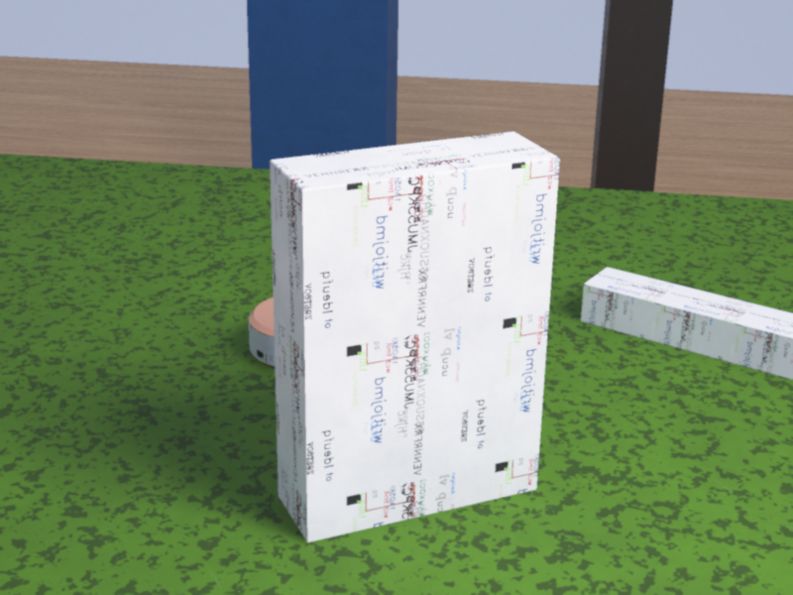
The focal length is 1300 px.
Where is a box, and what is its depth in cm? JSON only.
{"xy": [409, 327], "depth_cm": 79.2}
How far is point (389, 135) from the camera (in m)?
3.64
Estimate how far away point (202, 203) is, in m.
1.39
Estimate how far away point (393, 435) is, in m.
0.82
